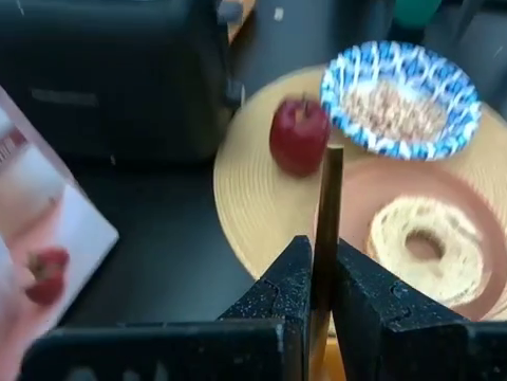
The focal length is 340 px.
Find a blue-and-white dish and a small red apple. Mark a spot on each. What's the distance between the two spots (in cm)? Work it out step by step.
Blue-and-white dish: at (401, 62), depth ≈ 44.6 cm
Small red apple: at (300, 123), depth ≈ 31.7 cm
Difference across the image ≈ 17.3 cm
Depth difference = 44.6 - 31.7 = 12.9 cm
Distance = √(difference across the image² + depth difference²) = √(17.3² + 12.9²) = 21.6 cm
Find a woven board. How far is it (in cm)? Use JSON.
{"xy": [265, 200], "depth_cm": 36.1}
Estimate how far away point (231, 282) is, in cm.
31.5
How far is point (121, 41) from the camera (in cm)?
24.7
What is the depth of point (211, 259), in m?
0.325
